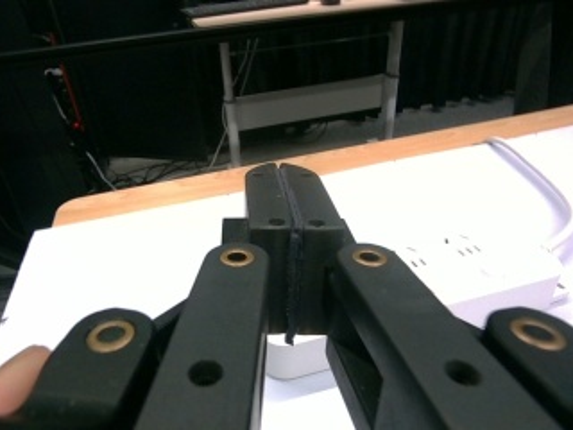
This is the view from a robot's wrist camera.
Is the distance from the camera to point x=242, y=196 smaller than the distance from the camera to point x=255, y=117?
yep

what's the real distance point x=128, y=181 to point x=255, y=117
~0.77 meters

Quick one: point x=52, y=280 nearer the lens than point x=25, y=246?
yep

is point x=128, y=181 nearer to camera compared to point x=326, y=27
nope

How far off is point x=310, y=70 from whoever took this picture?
~2.25 meters

